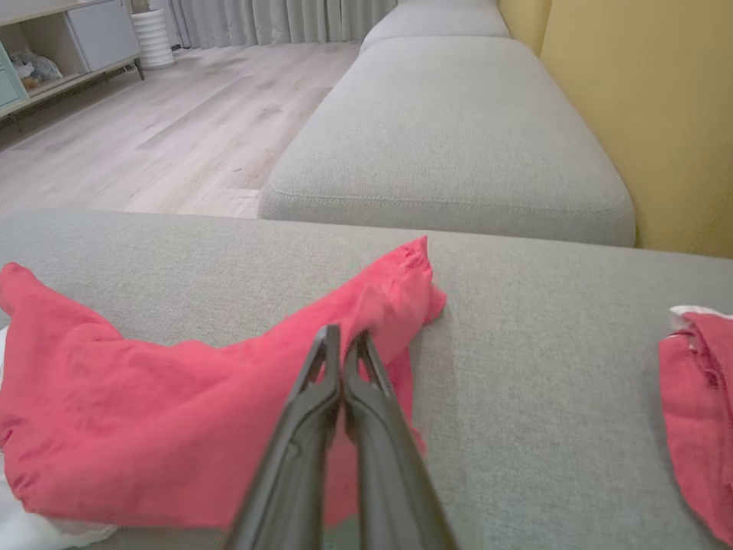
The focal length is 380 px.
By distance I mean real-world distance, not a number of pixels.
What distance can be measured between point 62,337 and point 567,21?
1.30m

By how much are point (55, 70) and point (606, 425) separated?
116.73 inches

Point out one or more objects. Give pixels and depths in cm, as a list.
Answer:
- red cloth [154,428]: 17.1 cm

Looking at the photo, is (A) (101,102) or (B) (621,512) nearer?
(B) (621,512)

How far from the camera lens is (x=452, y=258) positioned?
367 millimetres

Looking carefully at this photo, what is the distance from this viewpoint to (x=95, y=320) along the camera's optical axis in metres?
0.27

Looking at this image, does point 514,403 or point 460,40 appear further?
point 460,40

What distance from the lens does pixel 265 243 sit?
0.40 meters

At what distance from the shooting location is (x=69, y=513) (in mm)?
155

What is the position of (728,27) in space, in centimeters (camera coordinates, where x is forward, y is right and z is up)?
(44.4, 40.6, 27.8)

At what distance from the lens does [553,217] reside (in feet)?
1.71

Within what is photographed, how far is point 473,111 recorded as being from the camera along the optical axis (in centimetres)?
71.6

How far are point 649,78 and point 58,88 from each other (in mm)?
2631

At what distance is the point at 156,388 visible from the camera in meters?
0.20

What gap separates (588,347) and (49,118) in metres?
2.82

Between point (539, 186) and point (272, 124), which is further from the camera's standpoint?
point (272, 124)

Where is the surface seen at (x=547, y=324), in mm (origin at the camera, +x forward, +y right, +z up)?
(293, 137, -38)

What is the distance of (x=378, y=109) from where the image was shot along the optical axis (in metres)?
0.74
